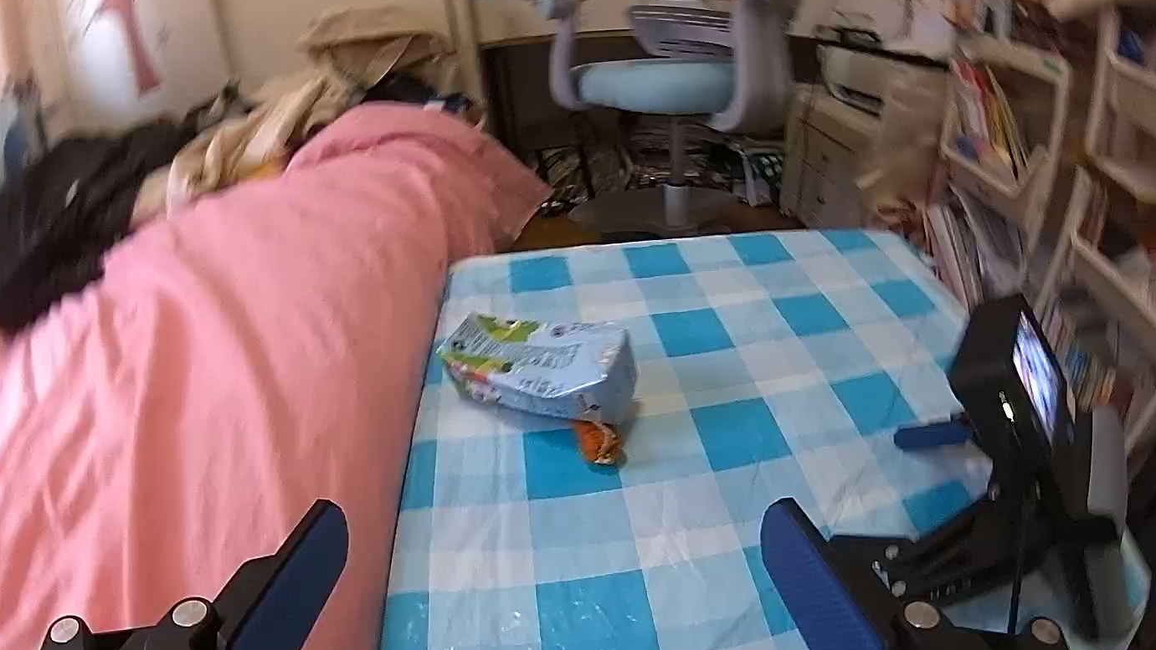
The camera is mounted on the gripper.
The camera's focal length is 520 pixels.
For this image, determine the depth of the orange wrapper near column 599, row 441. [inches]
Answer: Depth: 11.9 inches.
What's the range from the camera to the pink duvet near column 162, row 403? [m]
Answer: Approximately 0.299 meters.
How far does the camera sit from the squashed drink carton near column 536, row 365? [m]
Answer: It's 0.317 meters away.
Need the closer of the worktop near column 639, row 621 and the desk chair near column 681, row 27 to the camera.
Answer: the worktop
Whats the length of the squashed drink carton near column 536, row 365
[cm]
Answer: It comes to about 13.0 centimeters.
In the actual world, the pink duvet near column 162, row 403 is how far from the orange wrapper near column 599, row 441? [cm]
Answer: Roughly 31.4 centimeters.
